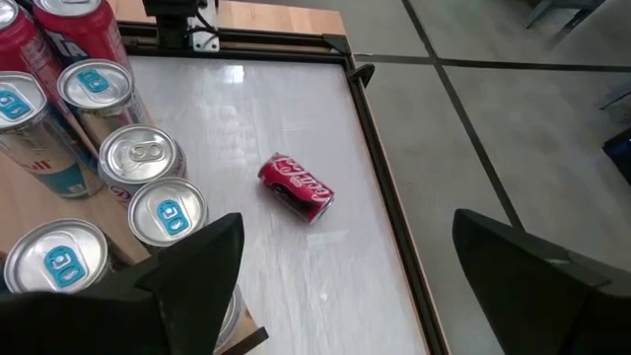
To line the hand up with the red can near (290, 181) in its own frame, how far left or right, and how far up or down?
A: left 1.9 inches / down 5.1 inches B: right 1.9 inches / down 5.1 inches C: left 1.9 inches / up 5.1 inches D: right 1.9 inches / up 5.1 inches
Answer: A
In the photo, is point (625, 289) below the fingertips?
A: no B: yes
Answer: B
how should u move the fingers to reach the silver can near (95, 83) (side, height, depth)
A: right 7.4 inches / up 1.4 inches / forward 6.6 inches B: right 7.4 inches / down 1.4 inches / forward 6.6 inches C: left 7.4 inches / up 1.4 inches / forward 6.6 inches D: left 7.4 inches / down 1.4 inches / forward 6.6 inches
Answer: C
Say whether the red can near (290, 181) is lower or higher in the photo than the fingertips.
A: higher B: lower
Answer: A
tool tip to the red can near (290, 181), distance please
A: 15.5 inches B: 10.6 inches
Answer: A
